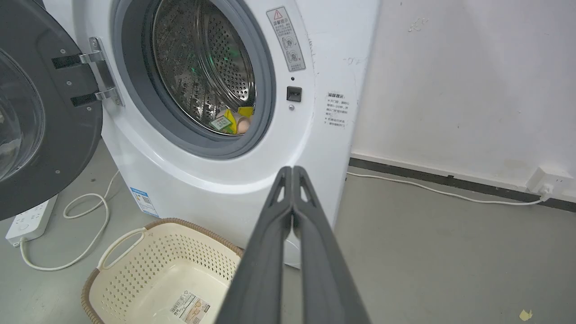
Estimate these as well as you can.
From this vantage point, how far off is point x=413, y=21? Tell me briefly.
Maybe 642 mm.
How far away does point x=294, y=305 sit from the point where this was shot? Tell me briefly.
Depth: 532 mm.
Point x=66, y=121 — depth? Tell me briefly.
Looks like 422 mm.
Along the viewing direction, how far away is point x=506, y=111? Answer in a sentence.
Point x=506, y=111 sits about 666 mm away.
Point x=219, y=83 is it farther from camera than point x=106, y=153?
Nope.
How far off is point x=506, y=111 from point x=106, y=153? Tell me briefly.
Roughly 1640 mm.
